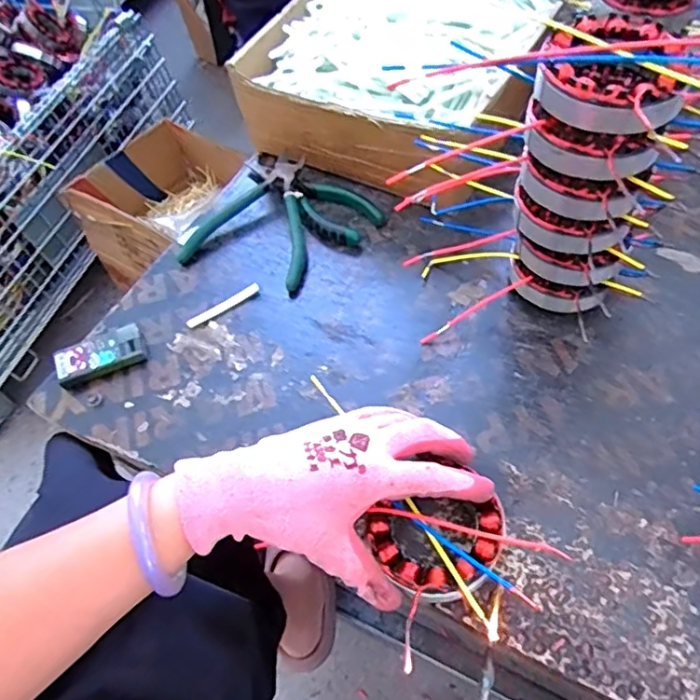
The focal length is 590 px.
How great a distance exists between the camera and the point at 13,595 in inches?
12.09

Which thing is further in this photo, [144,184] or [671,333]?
[144,184]

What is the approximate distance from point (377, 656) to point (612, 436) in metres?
0.60

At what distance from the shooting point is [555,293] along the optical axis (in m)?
0.46

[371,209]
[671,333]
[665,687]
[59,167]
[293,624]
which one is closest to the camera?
[665,687]

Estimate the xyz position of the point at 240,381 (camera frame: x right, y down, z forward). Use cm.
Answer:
(-8.4, 2.6, 47.5)

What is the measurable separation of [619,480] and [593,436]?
0.04 metres

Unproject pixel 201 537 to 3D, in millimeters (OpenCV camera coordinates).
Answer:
(-78, 101, 319)

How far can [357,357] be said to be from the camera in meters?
0.47

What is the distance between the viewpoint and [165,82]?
4.398 ft

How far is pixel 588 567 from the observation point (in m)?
0.36

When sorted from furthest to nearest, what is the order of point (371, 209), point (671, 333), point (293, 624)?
point (293, 624) → point (371, 209) → point (671, 333)

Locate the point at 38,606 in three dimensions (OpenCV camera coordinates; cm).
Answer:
(-15.7, 13.2, 30.8)

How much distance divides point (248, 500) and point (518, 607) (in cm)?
18.1

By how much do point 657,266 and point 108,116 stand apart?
1.12 metres

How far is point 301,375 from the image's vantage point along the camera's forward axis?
473 millimetres

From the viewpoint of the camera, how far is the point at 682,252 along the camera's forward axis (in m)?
0.50

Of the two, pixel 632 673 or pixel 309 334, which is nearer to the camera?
pixel 632 673

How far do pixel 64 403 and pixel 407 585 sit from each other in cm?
31.2

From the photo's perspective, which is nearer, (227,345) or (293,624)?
(227,345)

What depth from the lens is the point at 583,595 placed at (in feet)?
1.15

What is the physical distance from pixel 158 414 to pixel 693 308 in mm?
437

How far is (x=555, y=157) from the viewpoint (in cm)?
36.8
